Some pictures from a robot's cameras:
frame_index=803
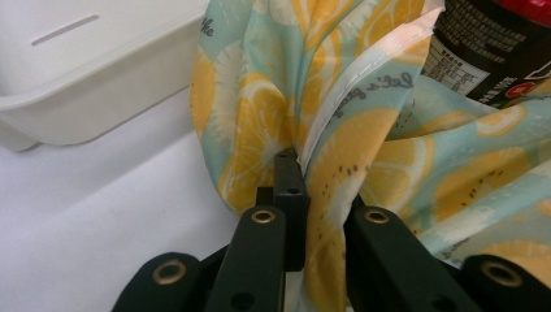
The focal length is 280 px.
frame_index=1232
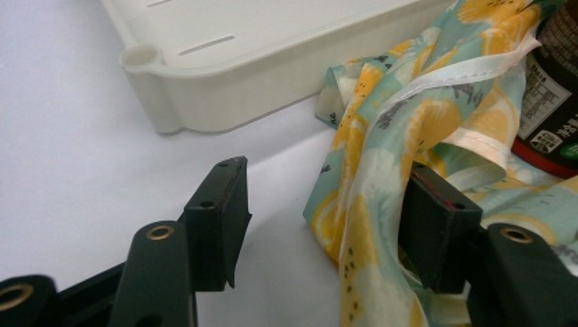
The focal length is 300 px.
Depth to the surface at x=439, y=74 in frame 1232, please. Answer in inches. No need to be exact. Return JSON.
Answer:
{"answer_in": 3}
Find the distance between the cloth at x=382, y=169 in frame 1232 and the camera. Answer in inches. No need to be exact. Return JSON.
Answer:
{"answer_in": 3}
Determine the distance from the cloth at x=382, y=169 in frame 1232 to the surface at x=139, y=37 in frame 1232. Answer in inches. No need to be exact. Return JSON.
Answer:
{"answer_in": 7}
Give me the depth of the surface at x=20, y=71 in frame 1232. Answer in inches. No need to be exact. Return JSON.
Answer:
{"answer_in": 6}
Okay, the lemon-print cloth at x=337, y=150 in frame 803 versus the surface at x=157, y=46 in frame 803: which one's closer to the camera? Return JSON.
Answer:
{"answer": "lemon-print cloth at x=337, y=150 in frame 803"}
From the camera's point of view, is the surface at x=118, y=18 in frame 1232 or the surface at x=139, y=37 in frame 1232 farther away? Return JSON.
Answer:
{"answer": "surface at x=139, y=37 in frame 1232"}
